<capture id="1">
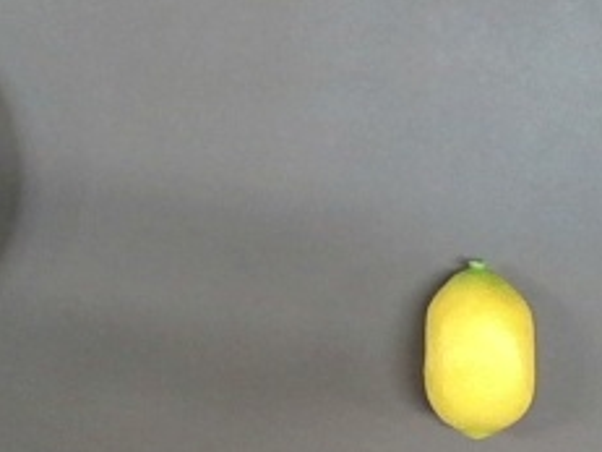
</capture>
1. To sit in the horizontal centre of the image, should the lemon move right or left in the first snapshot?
left
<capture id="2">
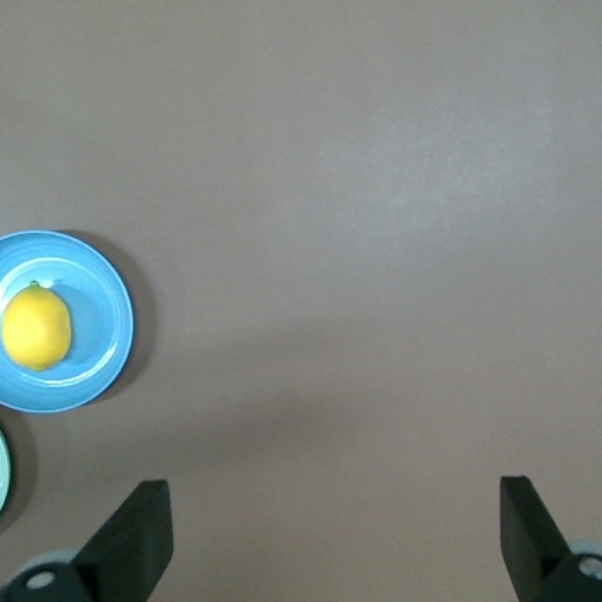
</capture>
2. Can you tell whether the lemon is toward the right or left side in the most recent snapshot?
left
